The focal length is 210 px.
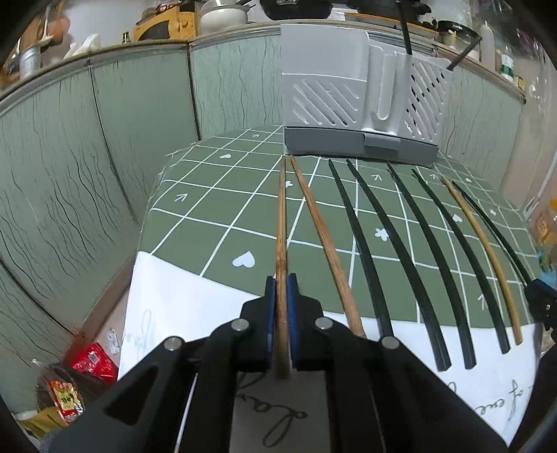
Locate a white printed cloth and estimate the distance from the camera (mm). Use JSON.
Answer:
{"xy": [181, 306], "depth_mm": 117}

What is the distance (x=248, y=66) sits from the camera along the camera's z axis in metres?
0.59

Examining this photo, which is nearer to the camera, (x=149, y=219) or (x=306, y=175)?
(x=149, y=219)

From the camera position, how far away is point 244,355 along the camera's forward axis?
0.07 meters

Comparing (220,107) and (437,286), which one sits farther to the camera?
(220,107)

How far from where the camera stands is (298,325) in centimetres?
8.0

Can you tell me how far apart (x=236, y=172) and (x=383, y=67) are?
0.23 metres

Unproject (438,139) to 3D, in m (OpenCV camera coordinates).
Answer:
(0.239, -0.138, 0.232)

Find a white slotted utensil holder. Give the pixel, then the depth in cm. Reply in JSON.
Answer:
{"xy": [348, 97], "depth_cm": 21.5}

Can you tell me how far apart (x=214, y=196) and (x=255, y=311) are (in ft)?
0.47

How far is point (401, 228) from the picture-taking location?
6.42 inches

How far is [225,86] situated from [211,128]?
202mm

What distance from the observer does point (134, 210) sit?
607mm

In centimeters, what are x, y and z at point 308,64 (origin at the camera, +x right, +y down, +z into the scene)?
(3.6, -20.6, 20.4)

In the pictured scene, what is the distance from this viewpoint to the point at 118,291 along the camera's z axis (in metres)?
0.57

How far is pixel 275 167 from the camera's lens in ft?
0.81

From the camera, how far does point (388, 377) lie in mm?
51

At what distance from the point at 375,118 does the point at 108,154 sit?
66.7cm

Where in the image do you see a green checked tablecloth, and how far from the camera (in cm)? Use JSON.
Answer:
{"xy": [216, 223], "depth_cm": 17.4}
